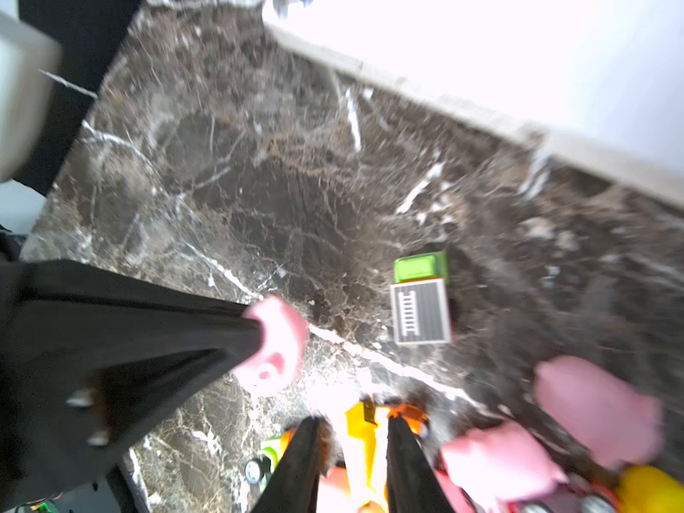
Edge to edge, how wide is the grey ladder bed? Roughly 0.027 meters.
If I drew a straight line from the yellow-and-orange vehicle seen at x=363, y=440 to the grey ladder bed seen at x=420, y=297, how long would it be? Roughly 0.080 meters.
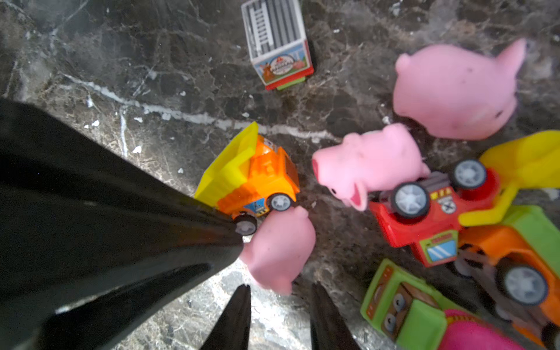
Edge to edge, how wide is the pig? Roughly 0.029 meters.
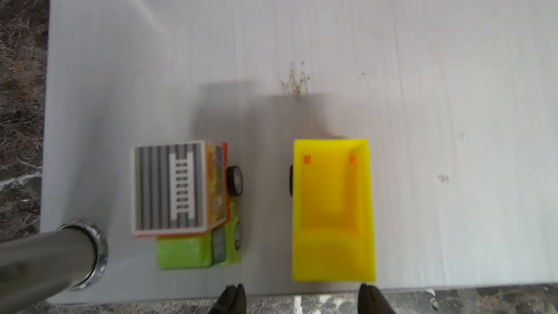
Edge to edge, how wide is the yellow truck seen at x=332, y=210? Roughly 0.026 meters.
